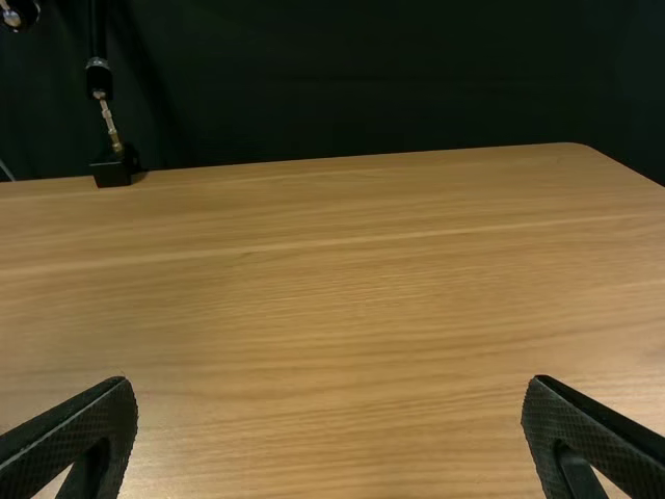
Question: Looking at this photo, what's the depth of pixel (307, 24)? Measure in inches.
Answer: Close to 23.2 in.

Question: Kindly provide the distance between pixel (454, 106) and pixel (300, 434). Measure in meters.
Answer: Looks like 0.583 m.

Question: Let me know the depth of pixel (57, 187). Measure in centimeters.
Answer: 55.6 cm, roughly.

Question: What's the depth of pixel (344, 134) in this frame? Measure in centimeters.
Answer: It's roughly 67.6 cm from the lens.

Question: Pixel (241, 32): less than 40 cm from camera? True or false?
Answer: False

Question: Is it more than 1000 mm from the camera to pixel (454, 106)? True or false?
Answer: False

